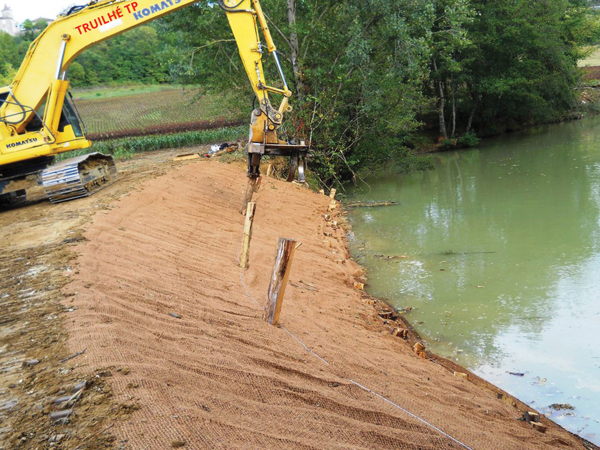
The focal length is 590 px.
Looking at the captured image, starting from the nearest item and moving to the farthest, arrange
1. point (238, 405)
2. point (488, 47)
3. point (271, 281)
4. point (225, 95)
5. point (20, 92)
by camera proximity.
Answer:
point (238, 405) → point (271, 281) → point (20, 92) → point (225, 95) → point (488, 47)

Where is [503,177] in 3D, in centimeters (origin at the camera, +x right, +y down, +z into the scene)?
(705, -165, 2038)

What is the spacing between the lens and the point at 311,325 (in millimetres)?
7509

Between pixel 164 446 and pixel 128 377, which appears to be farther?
pixel 128 377

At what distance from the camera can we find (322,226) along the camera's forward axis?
14.4m

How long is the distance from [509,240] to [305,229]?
447 cm

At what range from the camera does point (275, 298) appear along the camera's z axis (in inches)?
273

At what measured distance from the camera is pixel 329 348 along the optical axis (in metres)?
6.62

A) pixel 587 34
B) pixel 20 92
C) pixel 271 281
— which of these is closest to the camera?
pixel 271 281

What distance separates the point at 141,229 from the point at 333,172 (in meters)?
10.4

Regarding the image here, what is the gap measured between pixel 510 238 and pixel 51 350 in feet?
33.2

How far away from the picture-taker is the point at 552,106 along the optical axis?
33.3 metres

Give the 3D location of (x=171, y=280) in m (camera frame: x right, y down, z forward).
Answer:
(-1.75, 0.75, 7.97)

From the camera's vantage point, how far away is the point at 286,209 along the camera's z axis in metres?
14.9

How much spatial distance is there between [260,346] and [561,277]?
21.0ft

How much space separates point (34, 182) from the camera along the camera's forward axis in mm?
12824

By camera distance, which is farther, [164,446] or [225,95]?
[225,95]

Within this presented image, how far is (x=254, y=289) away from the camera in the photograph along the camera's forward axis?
28.3 feet

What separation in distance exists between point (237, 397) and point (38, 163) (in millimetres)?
10217

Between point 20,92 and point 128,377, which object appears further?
point 20,92

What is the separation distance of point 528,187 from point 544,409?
12877 mm

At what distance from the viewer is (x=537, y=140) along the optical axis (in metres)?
29.0

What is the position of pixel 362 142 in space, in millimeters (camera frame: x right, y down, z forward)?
(2332, -3068, 21768)
